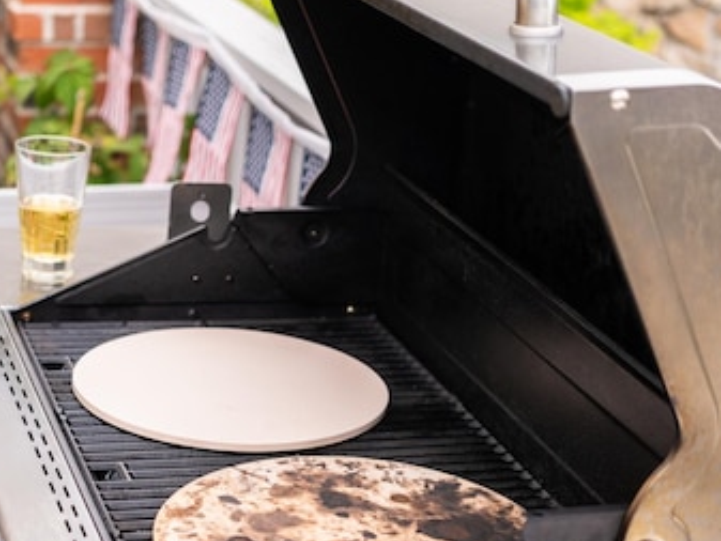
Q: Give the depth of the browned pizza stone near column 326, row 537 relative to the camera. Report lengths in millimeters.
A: 2449 mm.
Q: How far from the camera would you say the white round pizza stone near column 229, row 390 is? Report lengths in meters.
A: 2.761 m.
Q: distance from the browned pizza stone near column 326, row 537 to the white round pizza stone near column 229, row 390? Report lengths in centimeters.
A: 35.6 cm.
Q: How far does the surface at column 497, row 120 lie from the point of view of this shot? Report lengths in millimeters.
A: 2864 mm.
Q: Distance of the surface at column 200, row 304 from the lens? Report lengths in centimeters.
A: 297.0 cm.
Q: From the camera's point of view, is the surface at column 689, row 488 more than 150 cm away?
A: Yes.
